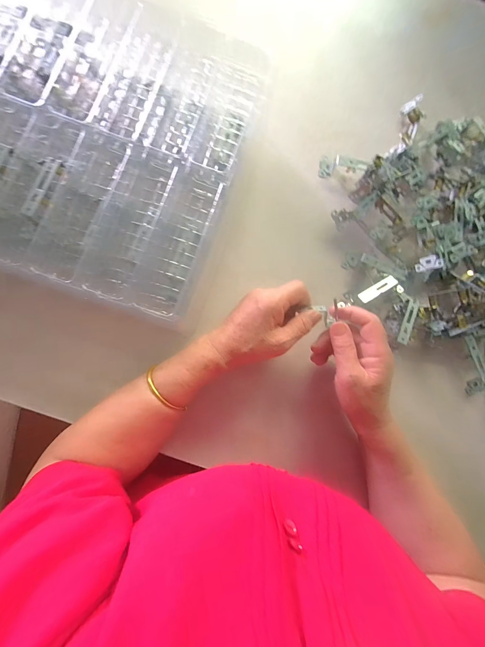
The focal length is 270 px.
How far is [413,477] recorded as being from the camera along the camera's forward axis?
31.7cm

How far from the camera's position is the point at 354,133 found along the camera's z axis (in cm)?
46.1

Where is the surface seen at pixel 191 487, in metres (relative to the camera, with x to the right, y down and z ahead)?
(-0.045, 0.146, 0.243)

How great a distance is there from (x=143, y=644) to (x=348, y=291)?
1.294ft

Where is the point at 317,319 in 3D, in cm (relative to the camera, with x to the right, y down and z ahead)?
(8.9, -0.5, 32.5)

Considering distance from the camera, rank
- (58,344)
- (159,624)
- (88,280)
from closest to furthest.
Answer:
(159,624)
(88,280)
(58,344)

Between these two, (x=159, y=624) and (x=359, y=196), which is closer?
(x=159, y=624)

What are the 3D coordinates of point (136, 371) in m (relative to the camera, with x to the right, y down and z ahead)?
(-0.149, 0.068, 0.384)

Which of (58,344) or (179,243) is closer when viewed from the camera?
(179,243)

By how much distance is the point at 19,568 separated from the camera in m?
0.172

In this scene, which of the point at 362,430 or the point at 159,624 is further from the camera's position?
the point at 362,430

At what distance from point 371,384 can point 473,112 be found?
53.8 centimetres

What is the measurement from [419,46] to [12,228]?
2.296 ft

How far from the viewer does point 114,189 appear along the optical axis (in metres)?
0.311

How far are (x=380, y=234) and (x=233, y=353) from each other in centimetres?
28.3

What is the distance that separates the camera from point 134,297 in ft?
0.993

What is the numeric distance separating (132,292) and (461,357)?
46.1 centimetres

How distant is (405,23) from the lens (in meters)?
0.489

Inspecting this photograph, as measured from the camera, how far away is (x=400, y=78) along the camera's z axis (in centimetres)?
43.9

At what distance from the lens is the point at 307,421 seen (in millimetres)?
384

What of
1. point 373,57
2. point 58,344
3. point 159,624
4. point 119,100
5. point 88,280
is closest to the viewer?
point 159,624

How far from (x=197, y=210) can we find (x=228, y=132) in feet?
0.352

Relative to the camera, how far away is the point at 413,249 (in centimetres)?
42.6
